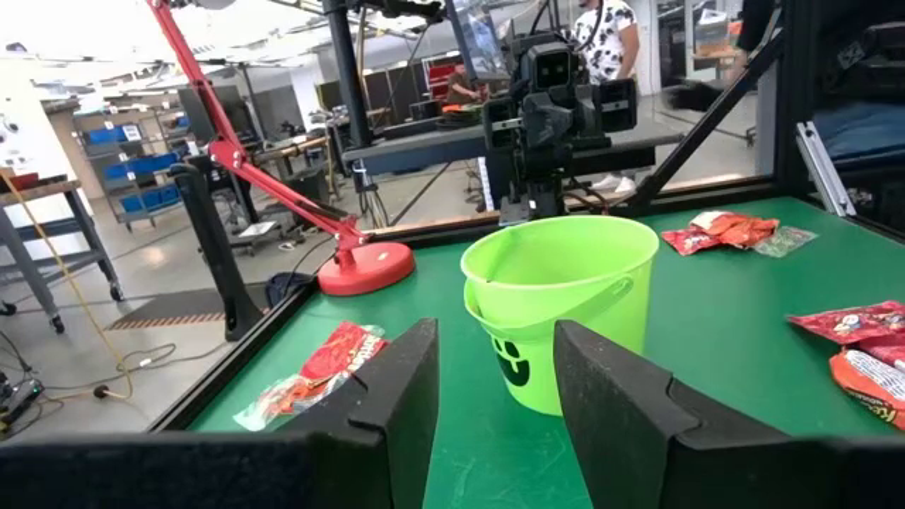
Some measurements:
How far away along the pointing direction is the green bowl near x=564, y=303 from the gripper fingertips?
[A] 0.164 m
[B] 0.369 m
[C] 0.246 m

A

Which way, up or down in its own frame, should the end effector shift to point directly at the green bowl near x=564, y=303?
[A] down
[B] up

A

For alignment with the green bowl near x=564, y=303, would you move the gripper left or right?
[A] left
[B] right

B

